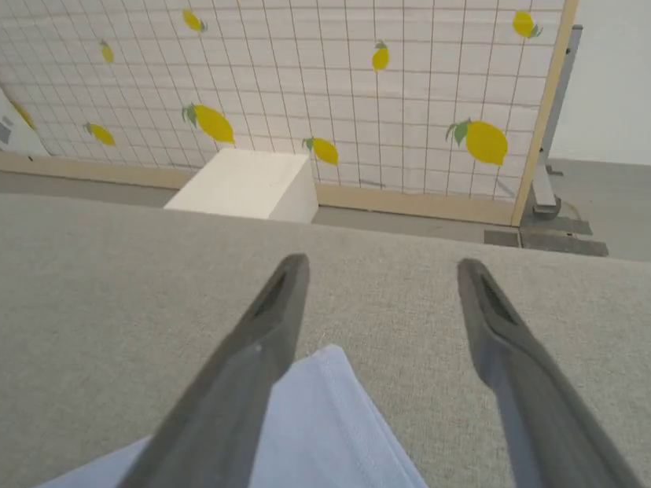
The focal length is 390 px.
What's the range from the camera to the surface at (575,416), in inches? 2.4 in from the camera.
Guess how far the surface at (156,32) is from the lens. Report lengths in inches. Estimated at 30.9 in.
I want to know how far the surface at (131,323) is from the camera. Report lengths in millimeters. Roughly 281 mm.
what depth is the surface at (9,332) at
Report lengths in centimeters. Estimated at 28.8 cm.
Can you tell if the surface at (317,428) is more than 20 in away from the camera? No
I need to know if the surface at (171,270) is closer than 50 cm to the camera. Yes
